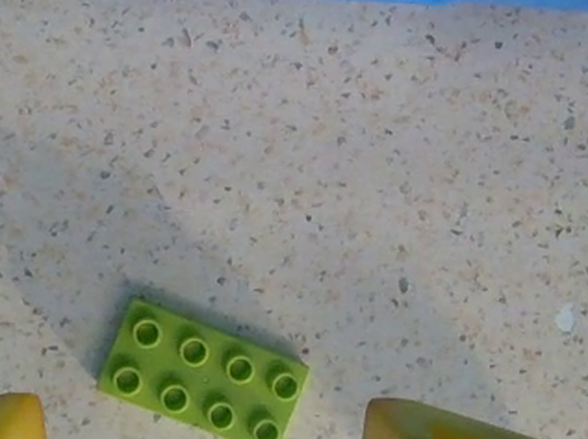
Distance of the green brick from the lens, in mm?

about 230 millimeters

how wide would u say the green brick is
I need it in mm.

about 30 millimeters

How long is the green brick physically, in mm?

about 62 millimeters

